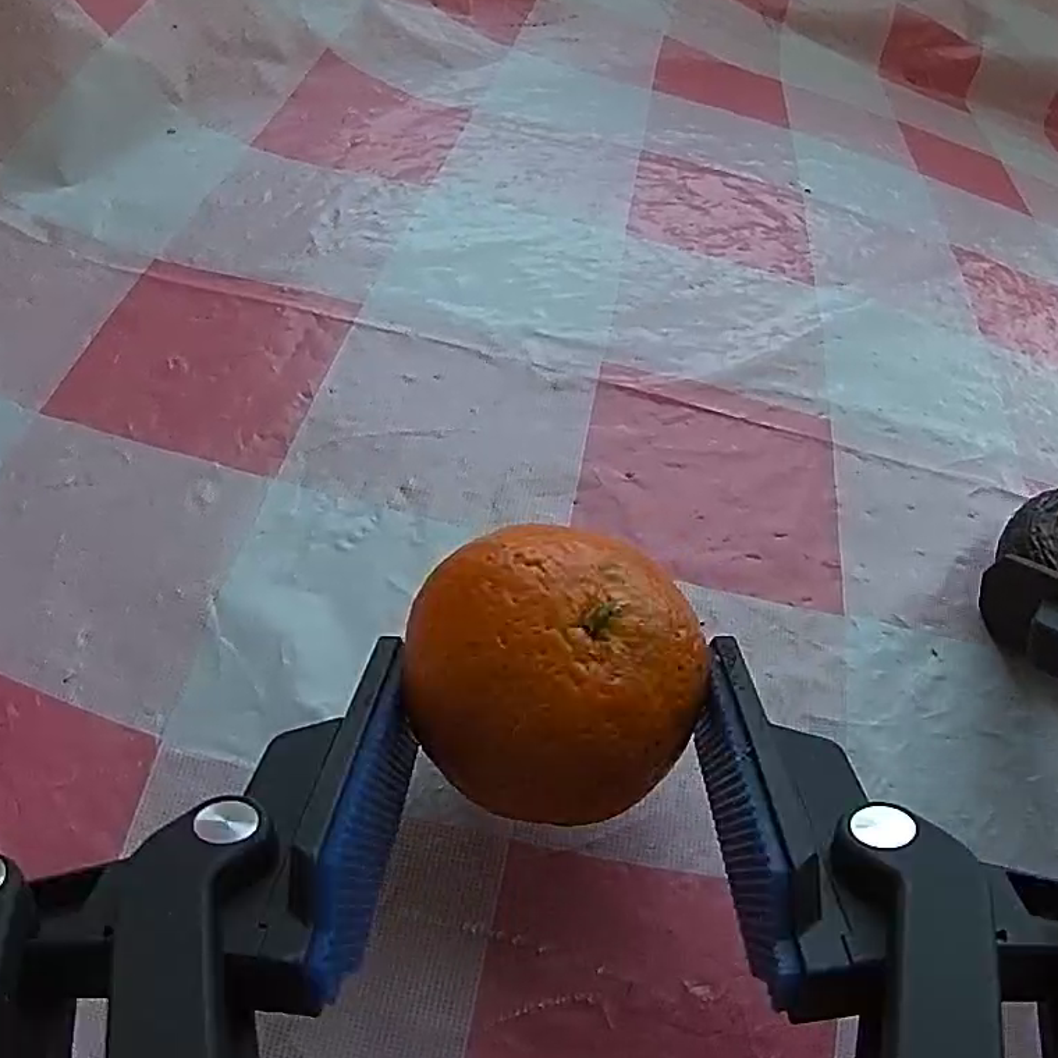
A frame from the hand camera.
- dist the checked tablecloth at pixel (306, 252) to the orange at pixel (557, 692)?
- 14.7 cm
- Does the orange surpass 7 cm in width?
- no
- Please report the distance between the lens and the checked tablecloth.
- 20.5 cm
